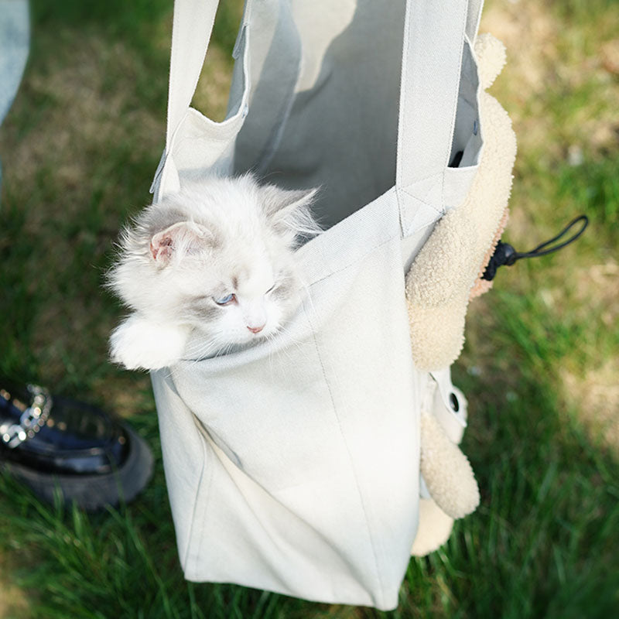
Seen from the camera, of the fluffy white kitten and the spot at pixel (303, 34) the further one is the spot at pixel (303, 34).
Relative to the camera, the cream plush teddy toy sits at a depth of sixty-three centimetres.
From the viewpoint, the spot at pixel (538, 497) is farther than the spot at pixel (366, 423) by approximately twenty-two centimetres.
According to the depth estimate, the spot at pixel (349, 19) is seventy-two centimetres from the camera.
